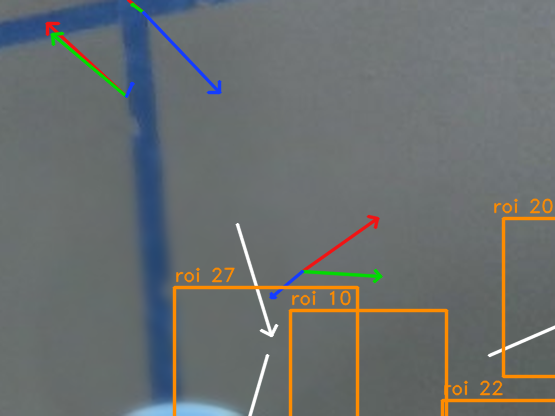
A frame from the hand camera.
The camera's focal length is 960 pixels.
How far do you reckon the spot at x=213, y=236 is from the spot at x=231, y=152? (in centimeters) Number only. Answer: 2.9
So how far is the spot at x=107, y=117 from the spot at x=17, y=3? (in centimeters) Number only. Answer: 5.9
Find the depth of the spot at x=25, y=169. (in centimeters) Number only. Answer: 34.6
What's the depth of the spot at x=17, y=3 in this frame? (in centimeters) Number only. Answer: 36.2
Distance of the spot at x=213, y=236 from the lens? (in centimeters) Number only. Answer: 32.4
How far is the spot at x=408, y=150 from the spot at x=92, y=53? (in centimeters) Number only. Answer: 12.0
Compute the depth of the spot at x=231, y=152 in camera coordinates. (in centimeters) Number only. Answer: 32.9
